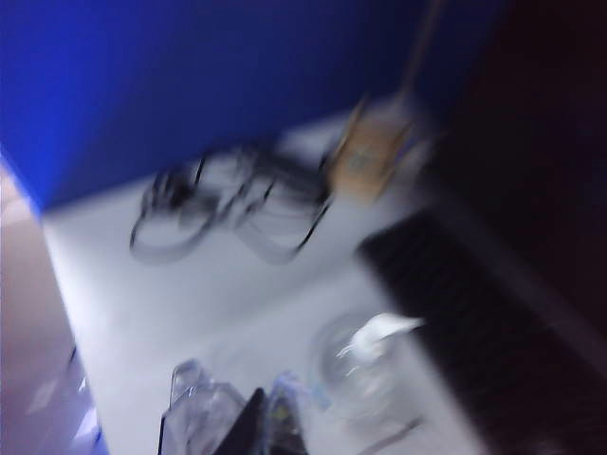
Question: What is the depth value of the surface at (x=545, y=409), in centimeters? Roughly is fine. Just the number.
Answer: 46

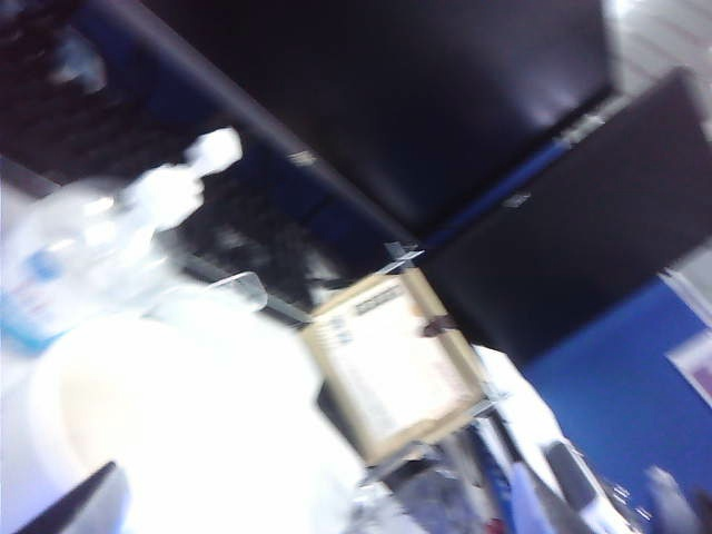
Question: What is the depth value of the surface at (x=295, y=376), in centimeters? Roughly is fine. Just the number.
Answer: 53

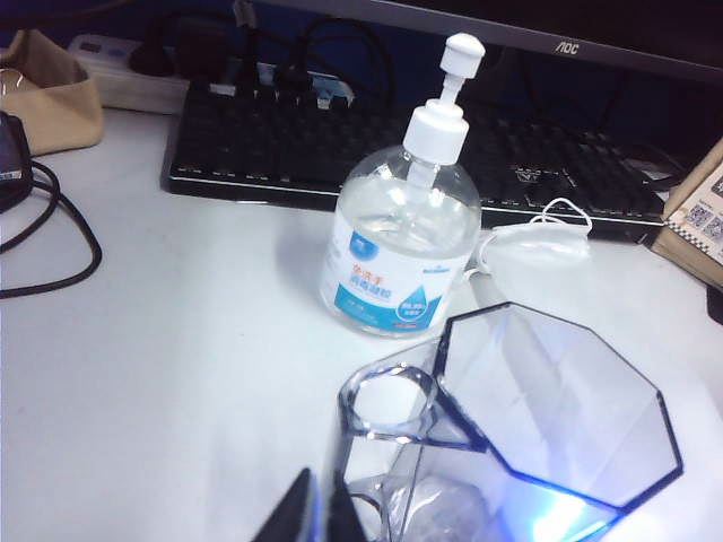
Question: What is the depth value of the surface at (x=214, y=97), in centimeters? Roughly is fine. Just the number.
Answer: 44

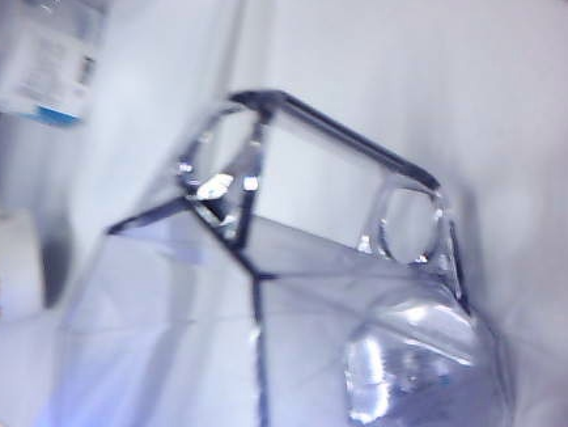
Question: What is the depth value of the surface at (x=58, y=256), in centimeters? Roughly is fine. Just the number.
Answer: 40

